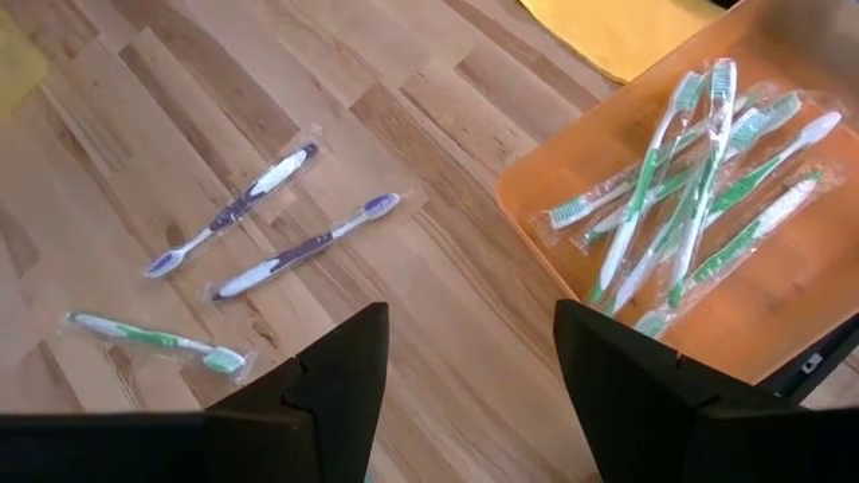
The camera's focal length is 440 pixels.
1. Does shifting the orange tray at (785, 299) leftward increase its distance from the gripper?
no
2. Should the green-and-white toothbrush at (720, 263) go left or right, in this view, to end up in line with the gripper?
left
